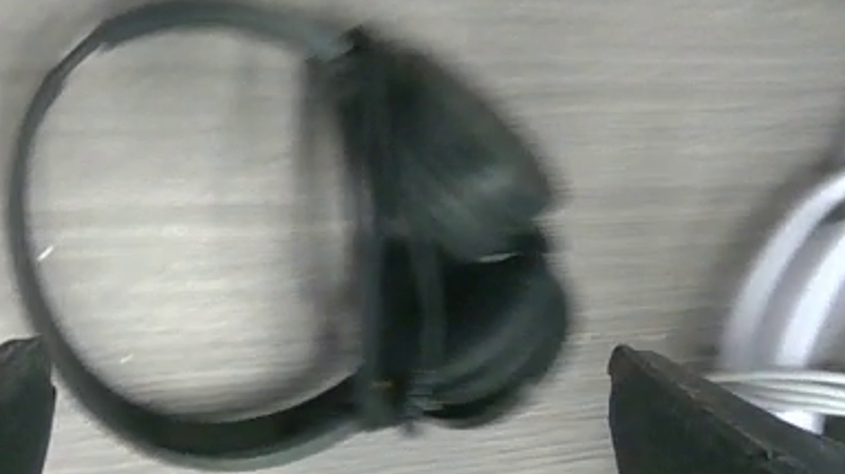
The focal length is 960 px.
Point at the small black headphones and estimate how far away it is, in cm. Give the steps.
Pixel: (464, 311)
Edges: (16, 269), (543, 172)
Apparent size = √((543 - 16)² + (269 - 172)²) = 536 px
Real size ≈ 17.0 cm
Depth = focal length · real size / apparent size = 960 · 17.0 / 536 = 30.4 cm
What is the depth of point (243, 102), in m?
0.31
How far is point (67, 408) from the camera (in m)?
0.33
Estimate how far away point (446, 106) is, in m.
0.29
